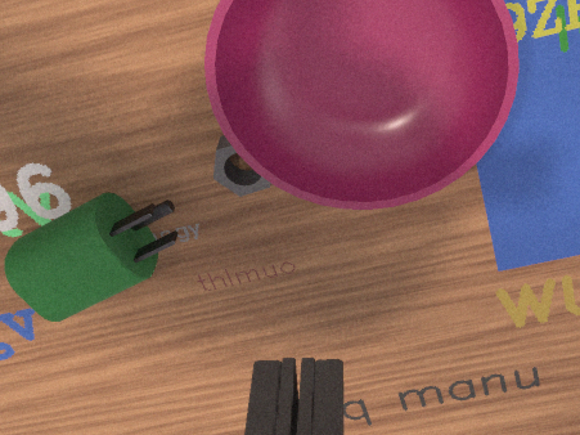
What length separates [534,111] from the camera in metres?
0.247

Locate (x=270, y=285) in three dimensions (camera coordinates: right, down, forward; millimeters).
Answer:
(-7, 26, 297)

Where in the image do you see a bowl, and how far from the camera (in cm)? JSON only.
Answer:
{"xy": [362, 63], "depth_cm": 23.8}

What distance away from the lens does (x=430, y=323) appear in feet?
0.992

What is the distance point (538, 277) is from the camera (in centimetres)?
28.6

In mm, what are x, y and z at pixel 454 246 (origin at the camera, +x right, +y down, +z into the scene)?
(62, 11, 280)

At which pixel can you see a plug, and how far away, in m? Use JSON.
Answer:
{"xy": [86, 255], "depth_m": 0.260}

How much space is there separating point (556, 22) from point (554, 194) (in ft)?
0.212

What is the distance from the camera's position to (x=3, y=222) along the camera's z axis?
28.9 cm

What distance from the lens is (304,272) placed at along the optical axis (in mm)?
292

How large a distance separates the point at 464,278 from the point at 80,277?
14.0cm

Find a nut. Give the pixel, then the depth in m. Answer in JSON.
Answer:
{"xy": [234, 174], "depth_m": 0.264}

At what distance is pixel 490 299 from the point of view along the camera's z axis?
29.3 cm

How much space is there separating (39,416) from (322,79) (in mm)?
205

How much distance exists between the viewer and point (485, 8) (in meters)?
0.210

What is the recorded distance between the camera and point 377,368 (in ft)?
1.044
